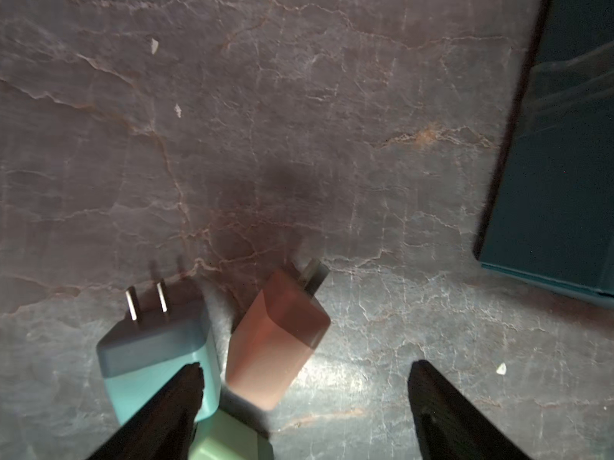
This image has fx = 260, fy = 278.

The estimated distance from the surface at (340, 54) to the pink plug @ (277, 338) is 0.144 m.
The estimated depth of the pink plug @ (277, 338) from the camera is 0.107 m.
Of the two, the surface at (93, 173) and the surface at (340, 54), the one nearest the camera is the surface at (93, 173).
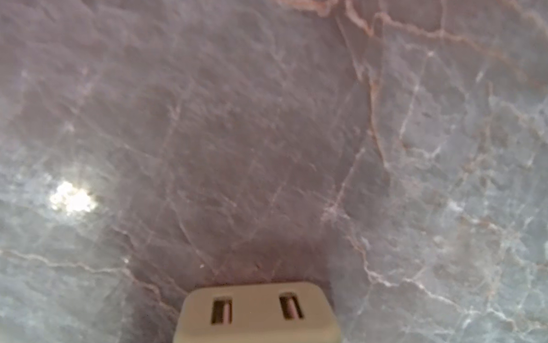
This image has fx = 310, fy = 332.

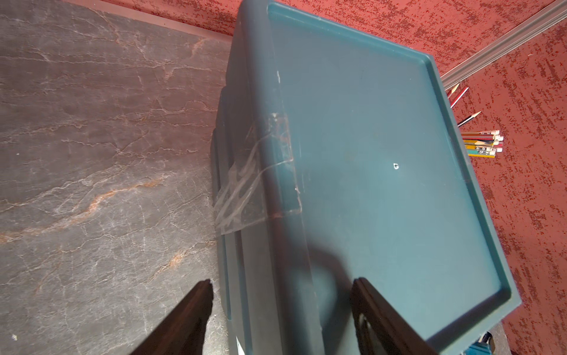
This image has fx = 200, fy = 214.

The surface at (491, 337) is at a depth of 0.429 m.
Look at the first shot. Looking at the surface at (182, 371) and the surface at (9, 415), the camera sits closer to the surface at (182, 371).
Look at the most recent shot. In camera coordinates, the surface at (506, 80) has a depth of 0.524 m.
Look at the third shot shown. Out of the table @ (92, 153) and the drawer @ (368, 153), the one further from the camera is the table.
